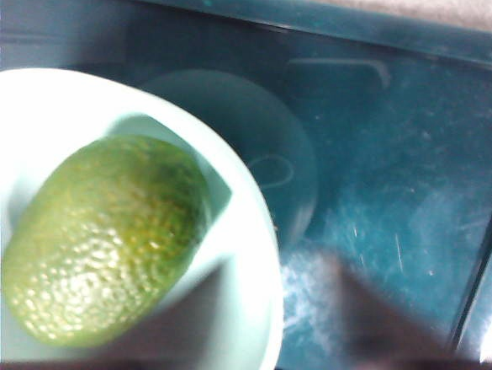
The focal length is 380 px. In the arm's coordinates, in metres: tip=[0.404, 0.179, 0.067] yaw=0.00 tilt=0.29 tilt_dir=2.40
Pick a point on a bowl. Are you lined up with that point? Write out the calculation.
Bowl: at (217, 319)
Spot straight below the gripper: (278, 257)
Gap right in the image: about -0.026 m
Gap up in the image: about -0.031 m
Image right, in the arm's axes = (cos(yaw), sin(yaw)) = (cos(0.00), sin(0.00)) = (1.000, 0.000)
Image up, in the arm's axes = (-sin(yaw), cos(yaw)) = (0.000, 1.000)
Move = gap right * image right + gap up * image up = -0.026 * (1.000, 0.000) + (-0.031) * (0.000, 1.000) = (-0.026, -0.031) m
Goal = tip + move = (0.404, 0.179) + (-0.026, -0.031) = (0.378, 0.148) m
Length of the move = sqrt((-0.026)^2 + (-0.031)^2) = 0.040 m
Lined up (within 0.02 m)? 0.040 >= 0.02, so no
